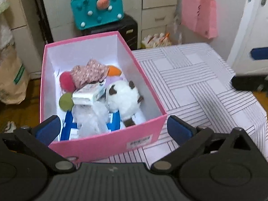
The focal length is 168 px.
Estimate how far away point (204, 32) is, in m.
0.960
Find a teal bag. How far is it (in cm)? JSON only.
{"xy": [97, 7], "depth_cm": 87.2}
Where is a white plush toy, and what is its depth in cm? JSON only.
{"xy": [122, 96], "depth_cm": 34.0}
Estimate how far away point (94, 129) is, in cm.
29.8
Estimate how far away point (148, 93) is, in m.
0.316
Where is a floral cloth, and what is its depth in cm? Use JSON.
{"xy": [89, 73], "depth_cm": 37.1}
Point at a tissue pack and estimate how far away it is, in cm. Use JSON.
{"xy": [88, 94], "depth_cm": 31.3}
